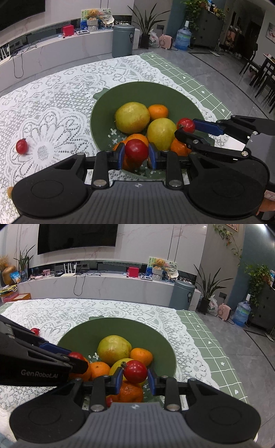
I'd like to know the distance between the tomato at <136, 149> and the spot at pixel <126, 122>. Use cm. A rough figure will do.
9 centimeters

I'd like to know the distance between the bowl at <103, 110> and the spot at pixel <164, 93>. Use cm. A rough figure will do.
13 centimeters

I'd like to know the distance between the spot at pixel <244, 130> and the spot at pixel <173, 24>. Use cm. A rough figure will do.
252 centimeters

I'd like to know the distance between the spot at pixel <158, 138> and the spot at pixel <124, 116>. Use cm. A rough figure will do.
7 centimeters

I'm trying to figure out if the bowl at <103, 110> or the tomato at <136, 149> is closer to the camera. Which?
the tomato

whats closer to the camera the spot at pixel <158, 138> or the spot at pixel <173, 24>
the spot at pixel <158, 138>

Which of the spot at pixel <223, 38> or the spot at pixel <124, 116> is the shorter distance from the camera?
the spot at pixel <124, 116>

